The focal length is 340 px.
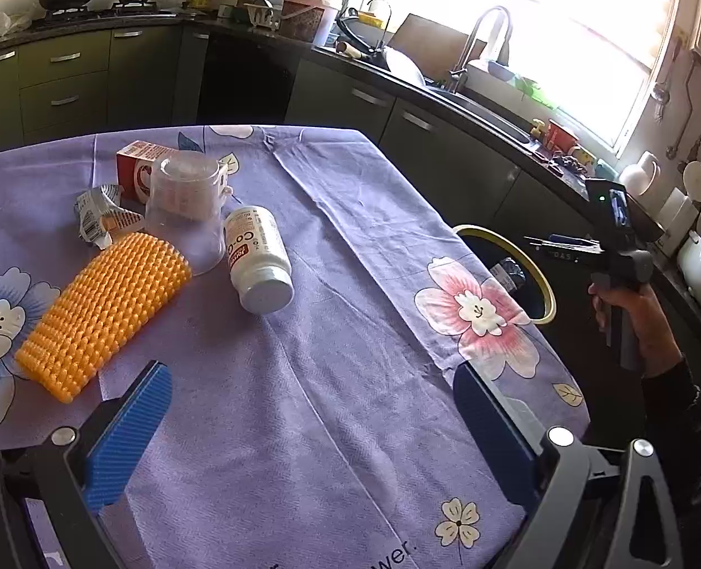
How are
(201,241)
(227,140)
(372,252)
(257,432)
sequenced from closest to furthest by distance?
1. (257,432)
2. (201,241)
3. (372,252)
4. (227,140)

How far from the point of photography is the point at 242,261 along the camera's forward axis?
23.7 cm

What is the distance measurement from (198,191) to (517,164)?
799 millimetres

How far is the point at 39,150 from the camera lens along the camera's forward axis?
0.264 meters

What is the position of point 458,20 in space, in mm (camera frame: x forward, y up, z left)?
(1142, 1155, -526)

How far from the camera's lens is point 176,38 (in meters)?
1.240

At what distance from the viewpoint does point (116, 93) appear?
1201 millimetres

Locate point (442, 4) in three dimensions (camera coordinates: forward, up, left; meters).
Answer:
(1.137, 1.260, -0.469)

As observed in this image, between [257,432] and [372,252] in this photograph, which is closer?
[257,432]

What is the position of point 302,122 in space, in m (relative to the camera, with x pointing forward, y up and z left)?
(1.111, 0.571, 0.160)

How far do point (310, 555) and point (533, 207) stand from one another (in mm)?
880

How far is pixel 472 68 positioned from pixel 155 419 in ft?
4.989

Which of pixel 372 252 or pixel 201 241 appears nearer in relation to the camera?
pixel 201 241

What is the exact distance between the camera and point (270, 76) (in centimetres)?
109.0

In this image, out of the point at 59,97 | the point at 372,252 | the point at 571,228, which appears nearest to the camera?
the point at 372,252

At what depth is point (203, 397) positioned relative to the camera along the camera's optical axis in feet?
0.640

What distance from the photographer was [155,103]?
1.427 m

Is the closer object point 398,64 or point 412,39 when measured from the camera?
point 398,64

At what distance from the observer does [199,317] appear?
0.770ft

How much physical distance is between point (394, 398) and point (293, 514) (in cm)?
11.5

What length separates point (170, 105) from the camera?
1508 mm

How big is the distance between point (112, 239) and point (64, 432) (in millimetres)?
227

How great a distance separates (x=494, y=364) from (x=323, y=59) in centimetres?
104.8
